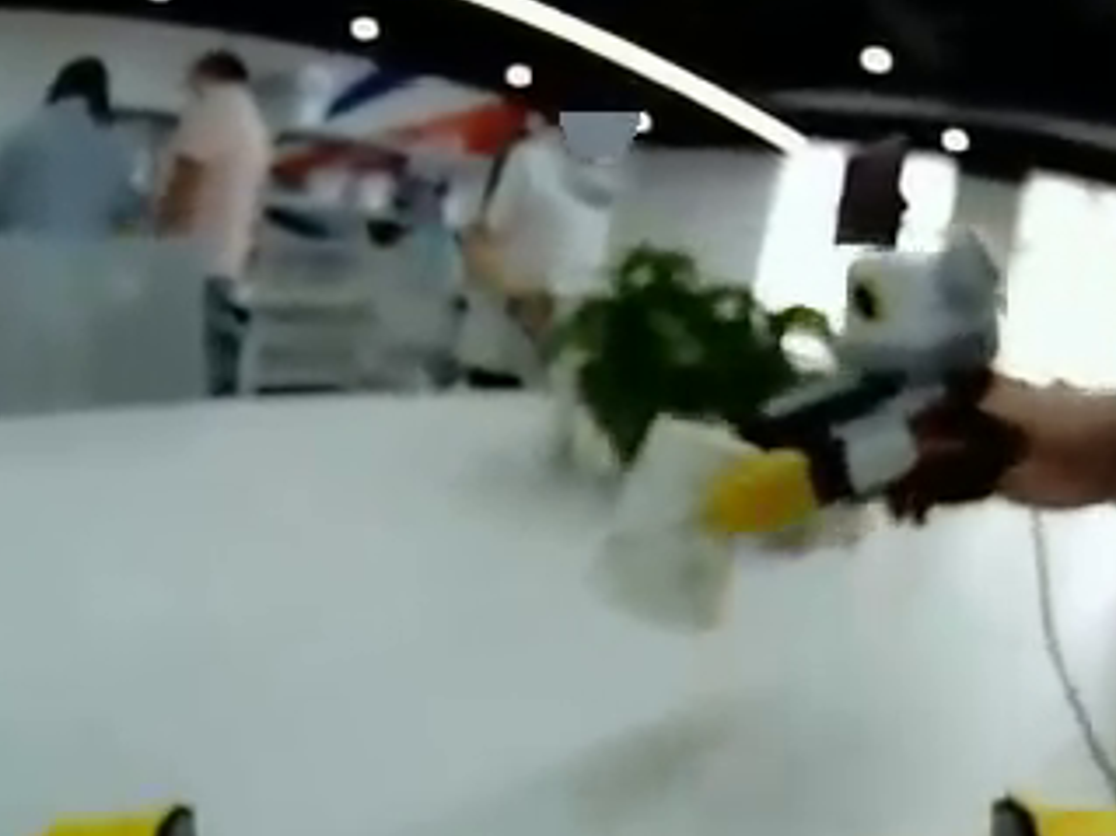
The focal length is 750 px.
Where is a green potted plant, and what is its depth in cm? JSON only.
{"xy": [669, 344], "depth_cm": 77.3}
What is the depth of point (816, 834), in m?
0.380
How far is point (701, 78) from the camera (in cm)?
470.4
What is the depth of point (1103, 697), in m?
0.578
